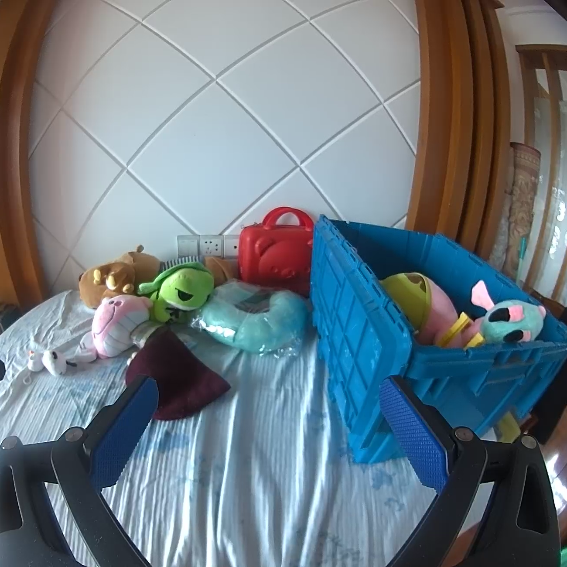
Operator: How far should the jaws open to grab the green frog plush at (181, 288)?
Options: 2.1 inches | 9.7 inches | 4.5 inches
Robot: 4.5 inches
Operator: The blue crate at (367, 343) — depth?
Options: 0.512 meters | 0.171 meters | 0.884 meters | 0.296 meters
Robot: 0.296 meters
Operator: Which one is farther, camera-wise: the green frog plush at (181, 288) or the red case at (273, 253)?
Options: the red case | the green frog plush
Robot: the red case
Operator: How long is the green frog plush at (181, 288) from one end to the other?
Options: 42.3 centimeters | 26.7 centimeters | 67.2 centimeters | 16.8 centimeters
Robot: 16.8 centimeters
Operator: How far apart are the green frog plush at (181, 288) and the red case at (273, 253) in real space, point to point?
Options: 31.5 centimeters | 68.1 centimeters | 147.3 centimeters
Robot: 31.5 centimeters
